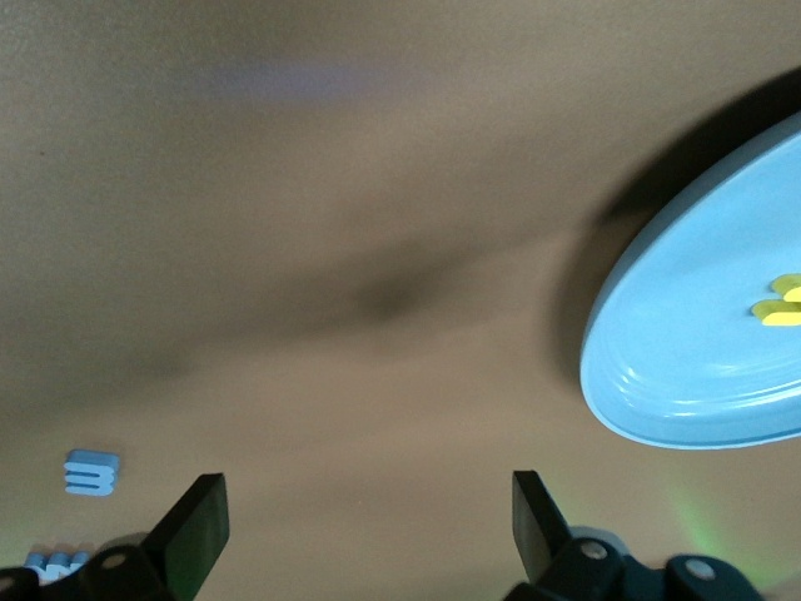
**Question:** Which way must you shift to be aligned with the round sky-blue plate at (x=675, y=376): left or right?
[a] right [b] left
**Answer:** a

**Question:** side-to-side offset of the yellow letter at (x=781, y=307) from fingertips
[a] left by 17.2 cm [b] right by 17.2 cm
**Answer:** b

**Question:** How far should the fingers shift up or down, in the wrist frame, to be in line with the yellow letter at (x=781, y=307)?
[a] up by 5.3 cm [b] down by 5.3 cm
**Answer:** a

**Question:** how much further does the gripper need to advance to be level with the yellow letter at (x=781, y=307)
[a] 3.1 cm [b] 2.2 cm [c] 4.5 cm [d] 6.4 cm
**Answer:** c

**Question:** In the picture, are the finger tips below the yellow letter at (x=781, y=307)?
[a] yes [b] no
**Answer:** a

